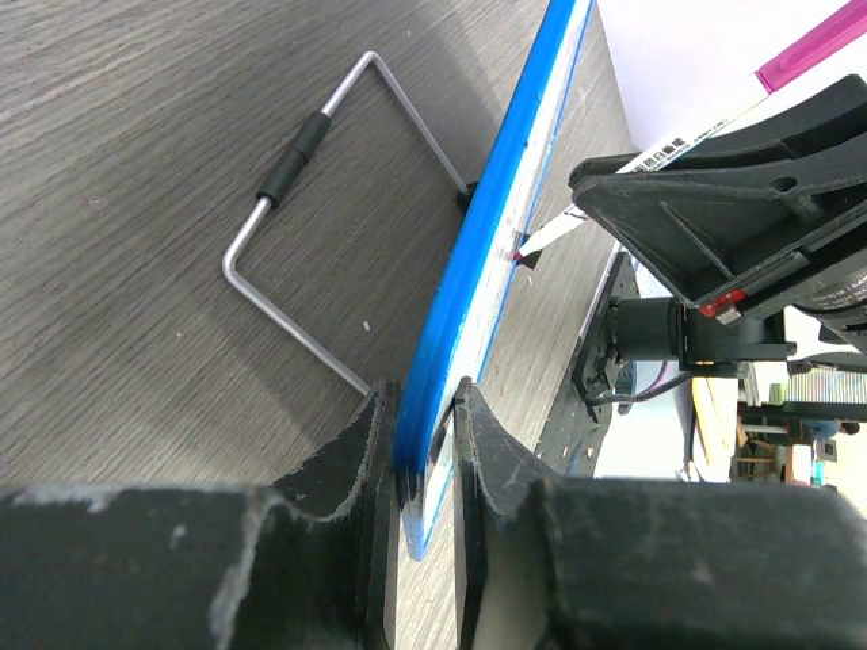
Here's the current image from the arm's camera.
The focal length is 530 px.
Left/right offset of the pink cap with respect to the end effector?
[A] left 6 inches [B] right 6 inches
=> B
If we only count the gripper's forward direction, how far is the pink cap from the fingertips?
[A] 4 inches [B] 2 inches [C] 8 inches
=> A
